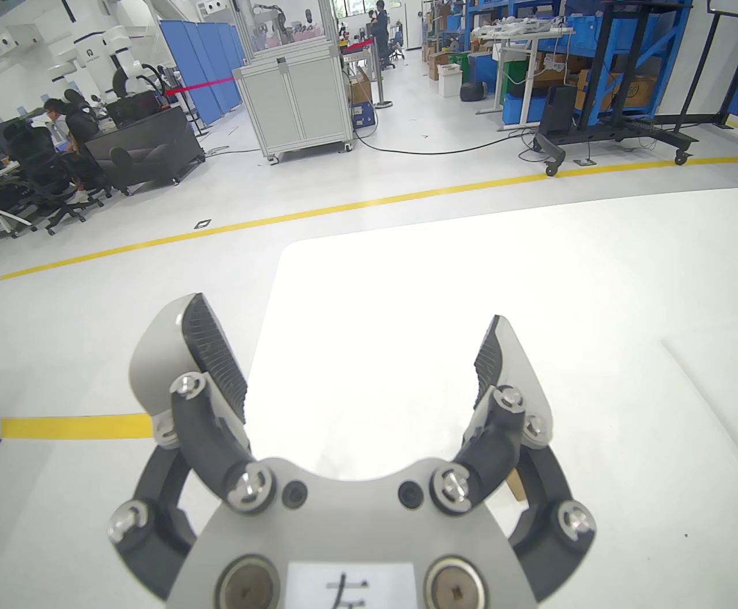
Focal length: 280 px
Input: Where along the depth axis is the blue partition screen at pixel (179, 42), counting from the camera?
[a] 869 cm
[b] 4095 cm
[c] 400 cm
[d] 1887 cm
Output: c
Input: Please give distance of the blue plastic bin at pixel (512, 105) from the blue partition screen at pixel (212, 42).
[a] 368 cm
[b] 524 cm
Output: b
